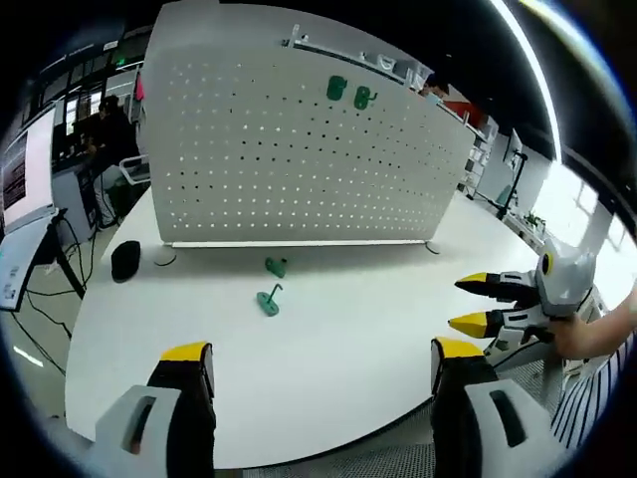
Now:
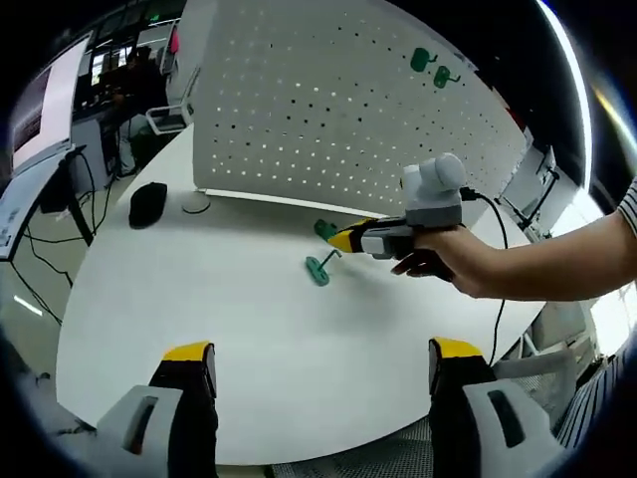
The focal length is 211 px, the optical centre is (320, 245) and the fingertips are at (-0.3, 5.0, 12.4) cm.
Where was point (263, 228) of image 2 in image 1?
[221, 272]
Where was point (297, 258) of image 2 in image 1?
[250, 295]
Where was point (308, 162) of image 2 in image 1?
[252, 208]
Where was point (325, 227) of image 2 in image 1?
[273, 263]
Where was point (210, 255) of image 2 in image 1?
[179, 300]
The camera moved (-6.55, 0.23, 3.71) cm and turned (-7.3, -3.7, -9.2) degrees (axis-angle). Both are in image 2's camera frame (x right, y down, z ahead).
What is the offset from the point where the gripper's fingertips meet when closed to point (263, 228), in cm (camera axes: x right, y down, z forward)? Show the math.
In image 1: (221, 272)
Lens distortion: too large to triangulate
Estimated depth ~ 31.4 cm
Right of the camera ~ -8.7 cm
Down from the camera ~ -2.6 cm
Offset = (right, down, depth) - fingertips = (-8.7, -2.6, 31.4) - (-0.3, 5.0, 12.4) = (-8.4, -7.6, 19.0) cm
Would the fingertips close on that exact spot? no
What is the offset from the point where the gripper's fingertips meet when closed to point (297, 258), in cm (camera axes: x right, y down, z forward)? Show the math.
In image 1: (250, 295)
Lens distortion: too large to triangulate
Estimated depth ~ 29.4 cm
Right of the camera = (x - centre x) * depth / focal length = (297 - 320) * 29.4 / 211 = -3.2 cm
Down from the camera = (y - centre y) * depth / focal length = (258 - 245) * 29.4 / 211 = 1.8 cm
Offset = (right, down, depth) - fingertips = (-3.2, 1.8, 29.4) - (-0.3, 5.0, 12.4) = (-2.9, -3.2, 17.0) cm
Would the fingertips close on that exact spot? no
